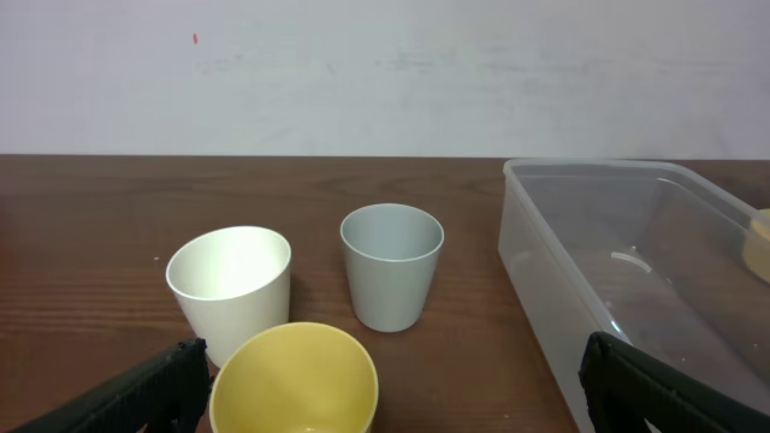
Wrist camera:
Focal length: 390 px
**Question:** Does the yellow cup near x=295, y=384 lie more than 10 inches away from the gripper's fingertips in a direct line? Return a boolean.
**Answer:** false

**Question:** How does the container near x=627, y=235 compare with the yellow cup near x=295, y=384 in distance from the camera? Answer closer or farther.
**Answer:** farther

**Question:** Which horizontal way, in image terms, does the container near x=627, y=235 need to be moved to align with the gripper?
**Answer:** left

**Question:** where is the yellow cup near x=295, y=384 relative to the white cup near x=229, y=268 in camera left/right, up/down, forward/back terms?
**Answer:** right by 2.6 inches, then down by 2.3 inches, then back by 2.6 inches

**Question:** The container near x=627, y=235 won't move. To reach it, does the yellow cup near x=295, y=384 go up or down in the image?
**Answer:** up

